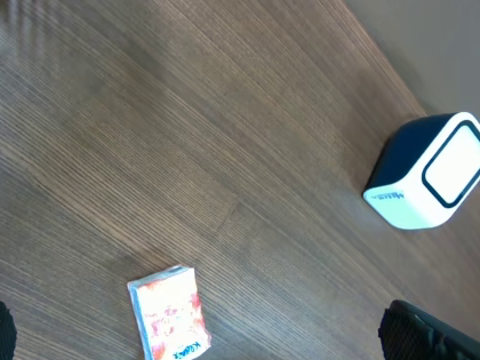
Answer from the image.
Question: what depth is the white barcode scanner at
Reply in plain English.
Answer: The depth of the white barcode scanner is 0.392 m.

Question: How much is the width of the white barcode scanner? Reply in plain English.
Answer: The span of the white barcode scanner from edge to edge is 0.144 m.

